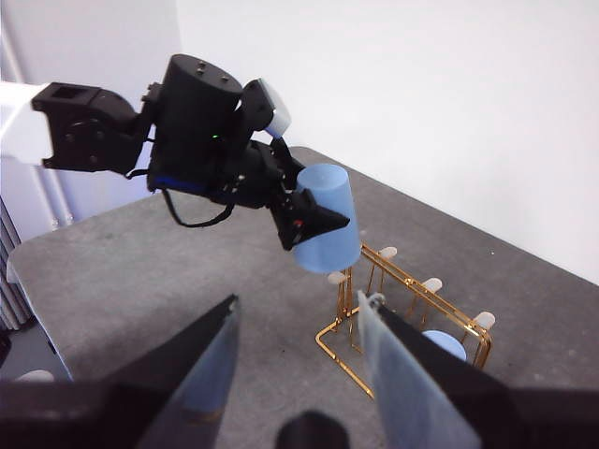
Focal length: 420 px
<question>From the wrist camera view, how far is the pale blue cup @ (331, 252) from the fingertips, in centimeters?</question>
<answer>30.6cm</answer>
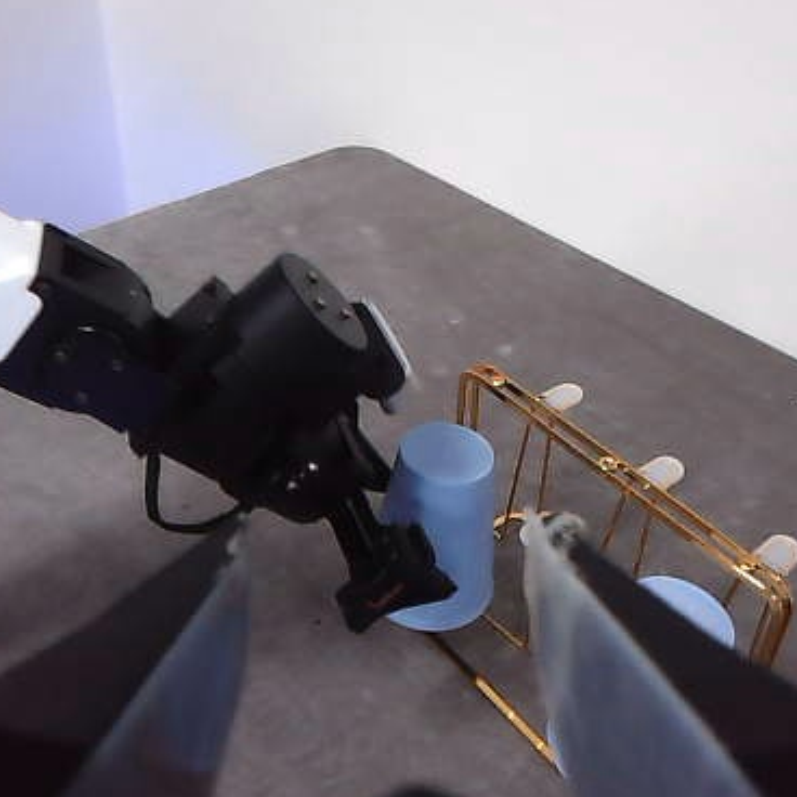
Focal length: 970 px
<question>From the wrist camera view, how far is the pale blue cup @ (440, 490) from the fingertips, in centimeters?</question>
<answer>41.1cm</answer>
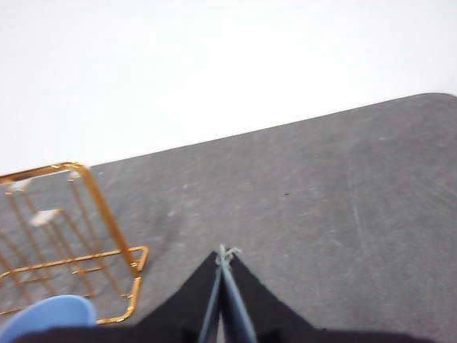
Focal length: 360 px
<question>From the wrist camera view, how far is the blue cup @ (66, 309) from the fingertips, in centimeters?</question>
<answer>23.0cm</answer>
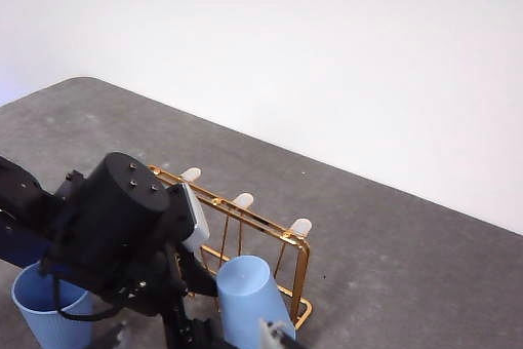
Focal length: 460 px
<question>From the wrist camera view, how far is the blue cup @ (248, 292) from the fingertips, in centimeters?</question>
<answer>24.7cm</answer>
